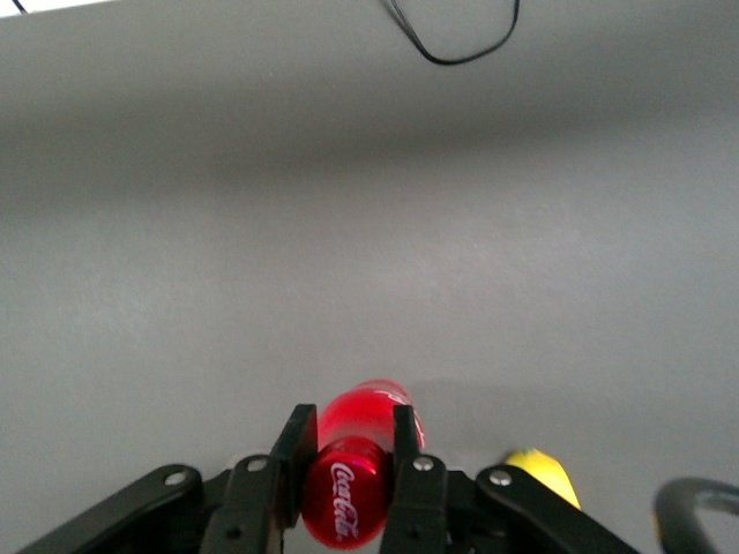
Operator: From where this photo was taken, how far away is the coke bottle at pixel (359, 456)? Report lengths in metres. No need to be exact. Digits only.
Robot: 0.13
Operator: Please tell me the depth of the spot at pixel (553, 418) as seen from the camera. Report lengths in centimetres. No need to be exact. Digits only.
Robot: 34
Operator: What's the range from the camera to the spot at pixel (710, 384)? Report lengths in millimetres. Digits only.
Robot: 343
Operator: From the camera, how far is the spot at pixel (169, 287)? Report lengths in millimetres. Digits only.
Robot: 373
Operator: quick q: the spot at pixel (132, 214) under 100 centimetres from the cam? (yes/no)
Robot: yes
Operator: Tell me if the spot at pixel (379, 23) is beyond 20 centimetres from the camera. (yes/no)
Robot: yes
